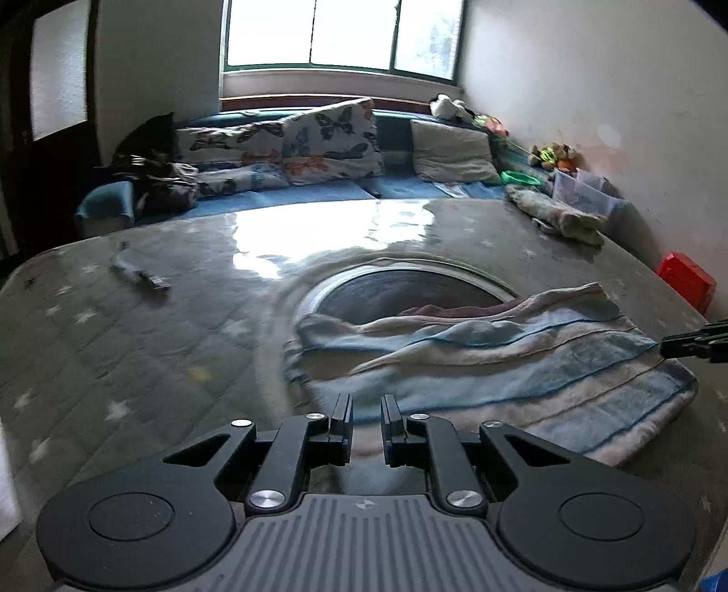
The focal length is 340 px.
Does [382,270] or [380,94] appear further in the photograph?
[380,94]

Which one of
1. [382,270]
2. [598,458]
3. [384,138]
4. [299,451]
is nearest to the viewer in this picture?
[299,451]

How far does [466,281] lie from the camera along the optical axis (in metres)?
0.398

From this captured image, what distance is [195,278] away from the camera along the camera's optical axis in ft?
1.144

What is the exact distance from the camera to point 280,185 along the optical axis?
1541mm

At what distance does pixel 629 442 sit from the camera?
21.3 centimetres

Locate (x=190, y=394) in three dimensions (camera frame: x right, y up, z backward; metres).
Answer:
(-0.136, -0.056, -0.231)

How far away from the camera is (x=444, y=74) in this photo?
2442 millimetres

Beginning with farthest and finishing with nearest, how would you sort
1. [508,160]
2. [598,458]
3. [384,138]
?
[508,160] > [384,138] > [598,458]

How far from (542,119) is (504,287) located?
7.522 ft

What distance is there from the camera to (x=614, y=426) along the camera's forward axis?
228 millimetres

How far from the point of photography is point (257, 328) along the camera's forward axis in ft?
0.970

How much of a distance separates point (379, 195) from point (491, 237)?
116.9cm

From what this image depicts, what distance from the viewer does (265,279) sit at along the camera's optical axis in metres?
0.358

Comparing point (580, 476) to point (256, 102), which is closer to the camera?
point (580, 476)

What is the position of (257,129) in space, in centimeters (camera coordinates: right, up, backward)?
(-57.5, 100.4, -150.4)

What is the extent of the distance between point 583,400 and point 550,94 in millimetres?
2462

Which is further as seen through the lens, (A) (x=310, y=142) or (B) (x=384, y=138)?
(B) (x=384, y=138)

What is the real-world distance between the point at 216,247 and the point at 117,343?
191mm

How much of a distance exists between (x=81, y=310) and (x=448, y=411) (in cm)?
39.5

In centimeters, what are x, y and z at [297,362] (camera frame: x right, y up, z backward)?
(-5.3, -3.2, -25.4)

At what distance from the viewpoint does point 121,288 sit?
0.320m

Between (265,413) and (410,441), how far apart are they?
0.154 meters
